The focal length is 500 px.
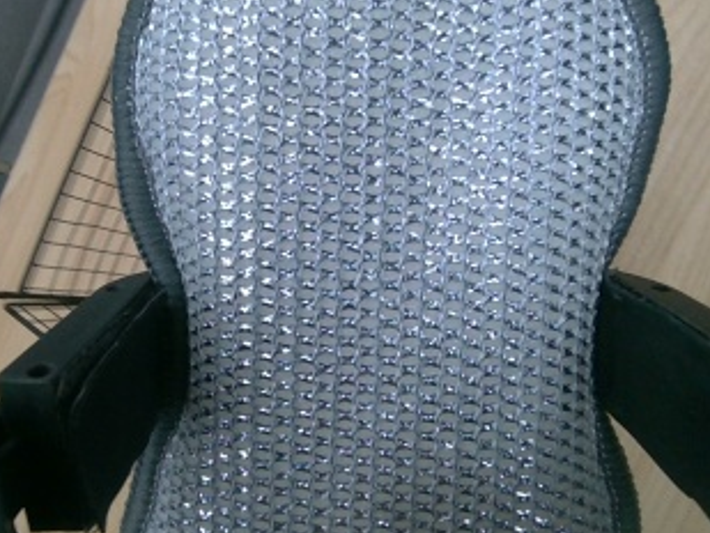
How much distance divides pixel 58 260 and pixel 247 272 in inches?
12.85

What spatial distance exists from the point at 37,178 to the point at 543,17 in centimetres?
38.4

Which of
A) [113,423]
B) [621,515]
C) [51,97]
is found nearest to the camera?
[113,423]

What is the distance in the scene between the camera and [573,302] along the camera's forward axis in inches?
3.31

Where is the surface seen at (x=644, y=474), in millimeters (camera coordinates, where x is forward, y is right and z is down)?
(209, 117, 85)

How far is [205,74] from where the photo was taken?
7.7 cm

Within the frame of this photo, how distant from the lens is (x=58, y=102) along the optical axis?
356 millimetres

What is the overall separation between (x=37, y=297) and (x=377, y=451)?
0.247m

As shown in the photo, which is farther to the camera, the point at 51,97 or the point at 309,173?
the point at 51,97

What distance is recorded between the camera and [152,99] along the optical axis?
0.078 meters

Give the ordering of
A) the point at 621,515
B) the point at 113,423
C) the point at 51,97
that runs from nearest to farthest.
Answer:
1. the point at 113,423
2. the point at 621,515
3. the point at 51,97

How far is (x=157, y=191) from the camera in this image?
0.260ft

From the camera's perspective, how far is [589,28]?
0.265ft

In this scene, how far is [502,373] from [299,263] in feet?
0.123

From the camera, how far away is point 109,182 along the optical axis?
33.4 centimetres

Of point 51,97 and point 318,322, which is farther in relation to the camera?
point 51,97

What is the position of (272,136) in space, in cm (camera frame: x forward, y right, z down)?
(7.8, -1.3, -2.1)

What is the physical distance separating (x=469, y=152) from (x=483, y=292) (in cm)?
2.3

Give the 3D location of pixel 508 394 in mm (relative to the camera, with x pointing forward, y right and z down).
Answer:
(83, 25, 21)

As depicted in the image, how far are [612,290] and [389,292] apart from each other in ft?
0.120

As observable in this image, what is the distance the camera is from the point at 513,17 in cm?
8.0

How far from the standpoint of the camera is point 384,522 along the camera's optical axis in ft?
0.273
